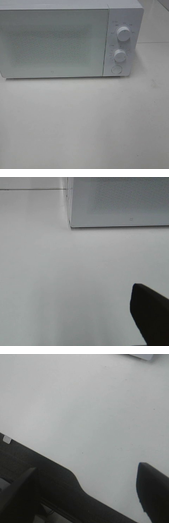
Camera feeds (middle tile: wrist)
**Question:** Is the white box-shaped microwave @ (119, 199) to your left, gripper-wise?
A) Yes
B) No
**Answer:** B

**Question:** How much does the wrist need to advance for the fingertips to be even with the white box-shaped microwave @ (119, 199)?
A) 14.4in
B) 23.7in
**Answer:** A

